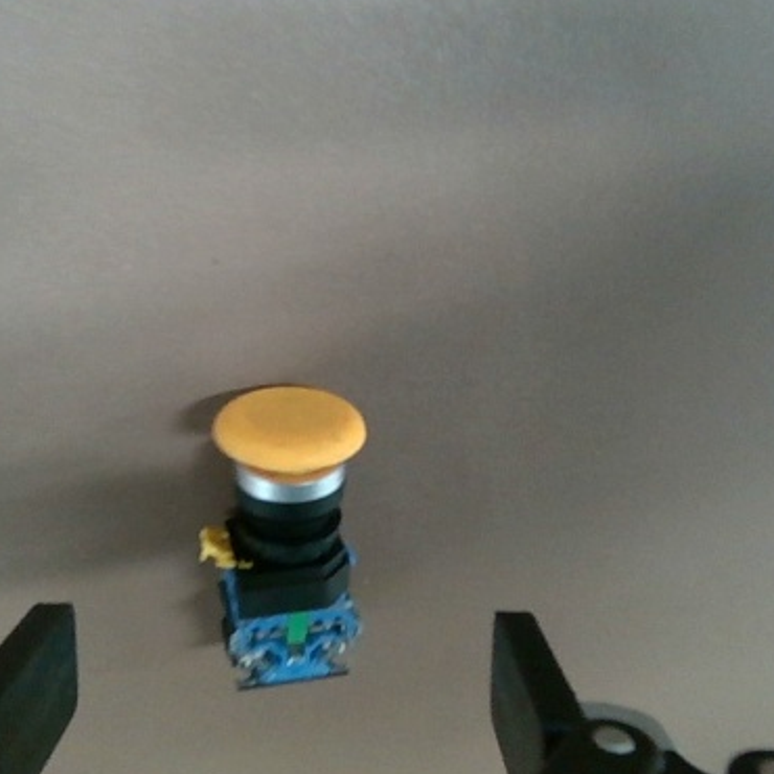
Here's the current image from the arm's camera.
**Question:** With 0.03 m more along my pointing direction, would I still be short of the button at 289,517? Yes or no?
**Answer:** Yes

